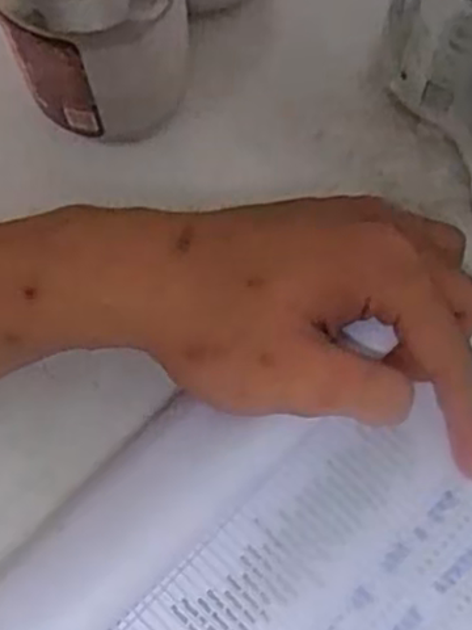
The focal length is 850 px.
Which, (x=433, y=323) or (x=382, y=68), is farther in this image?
(x=382, y=68)

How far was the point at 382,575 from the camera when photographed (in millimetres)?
285

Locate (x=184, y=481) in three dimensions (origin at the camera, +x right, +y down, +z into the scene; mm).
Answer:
(-17, 55, 278)

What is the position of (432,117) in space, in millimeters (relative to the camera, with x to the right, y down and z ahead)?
(78, -78, 339)

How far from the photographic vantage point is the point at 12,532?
0.31 meters

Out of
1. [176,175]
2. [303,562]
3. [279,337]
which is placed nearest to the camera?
[279,337]

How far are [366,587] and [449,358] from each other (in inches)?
3.24

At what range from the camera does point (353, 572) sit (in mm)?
285

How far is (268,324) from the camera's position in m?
0.26

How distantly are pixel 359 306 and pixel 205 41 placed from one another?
6.26 inches

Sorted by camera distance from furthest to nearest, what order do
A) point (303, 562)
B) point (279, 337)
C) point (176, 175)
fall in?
point (176, 175), point (303, 562), point (279, 337)

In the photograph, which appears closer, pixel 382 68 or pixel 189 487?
pixel 189 487

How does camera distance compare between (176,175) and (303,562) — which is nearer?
(303,562)

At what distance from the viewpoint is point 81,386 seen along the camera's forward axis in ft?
1.02

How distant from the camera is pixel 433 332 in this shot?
10.83 inches

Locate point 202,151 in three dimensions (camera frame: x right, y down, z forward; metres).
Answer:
(-0.014, -0.067, 0.352)

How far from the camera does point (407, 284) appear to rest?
26.5 cm

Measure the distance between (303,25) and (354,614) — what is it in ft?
0.78

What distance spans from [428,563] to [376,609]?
0.02m

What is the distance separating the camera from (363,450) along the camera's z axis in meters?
0.29

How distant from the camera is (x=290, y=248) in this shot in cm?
26.8

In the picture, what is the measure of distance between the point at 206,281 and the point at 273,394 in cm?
4.0

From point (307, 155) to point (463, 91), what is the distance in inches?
2.73
